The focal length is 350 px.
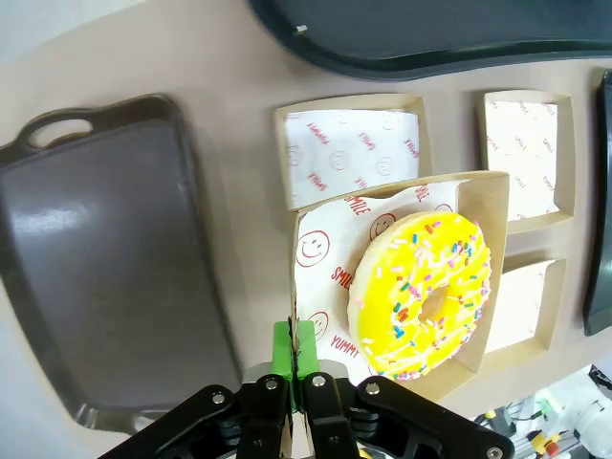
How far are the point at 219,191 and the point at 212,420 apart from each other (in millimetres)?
256

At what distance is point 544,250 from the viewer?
1.190ft

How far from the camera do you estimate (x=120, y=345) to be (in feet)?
1.162

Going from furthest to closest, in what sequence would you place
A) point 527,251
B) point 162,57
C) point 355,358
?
point 527,251, point 162,57, point 355,358

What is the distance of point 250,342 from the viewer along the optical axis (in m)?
0.366

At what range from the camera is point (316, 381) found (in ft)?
0.331

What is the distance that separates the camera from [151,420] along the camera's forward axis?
0.391 metres

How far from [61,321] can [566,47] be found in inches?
27.22

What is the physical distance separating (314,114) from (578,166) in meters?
0.337

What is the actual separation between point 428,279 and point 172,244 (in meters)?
0.251

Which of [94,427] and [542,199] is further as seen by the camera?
[94,427]

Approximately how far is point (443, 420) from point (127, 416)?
0.464m

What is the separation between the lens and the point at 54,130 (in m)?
0.281

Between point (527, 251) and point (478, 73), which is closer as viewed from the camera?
point (478, 73)

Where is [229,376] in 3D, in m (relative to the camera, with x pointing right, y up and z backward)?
(-0.088, -0.166, -0.374)

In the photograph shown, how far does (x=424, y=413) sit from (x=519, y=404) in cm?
79.4

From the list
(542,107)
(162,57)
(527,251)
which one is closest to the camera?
(162,57)

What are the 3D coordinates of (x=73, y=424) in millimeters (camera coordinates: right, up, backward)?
(-367, -300, -398)

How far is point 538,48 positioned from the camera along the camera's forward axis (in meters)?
0.277

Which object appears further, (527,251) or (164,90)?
(527,251)

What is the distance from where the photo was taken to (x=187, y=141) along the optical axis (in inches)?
11.73

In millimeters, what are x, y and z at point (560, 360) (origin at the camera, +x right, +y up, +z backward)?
(414, -206, -426)

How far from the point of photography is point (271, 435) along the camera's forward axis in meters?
0.078
